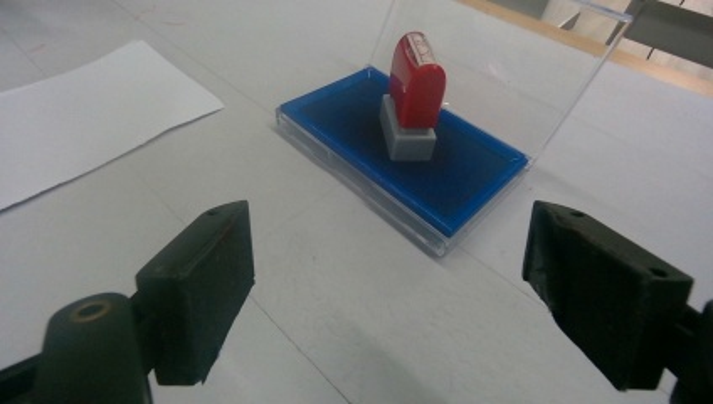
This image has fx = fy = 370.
depth reading for pixel 268,37 (metres) = 0.325
pixel 377,68 distance to camera (metres) = 0.279
pixel 688,249 distance to camera (metres) = 0.205
pixel 157,157 camera depth (metres) = 0.213
viewer distance to pixel 614,197 (metres) = 0.227
pixel 46,194 z distance from camera (metres) = 0.188
pixel 671,310 depth value (metres) = 0.064
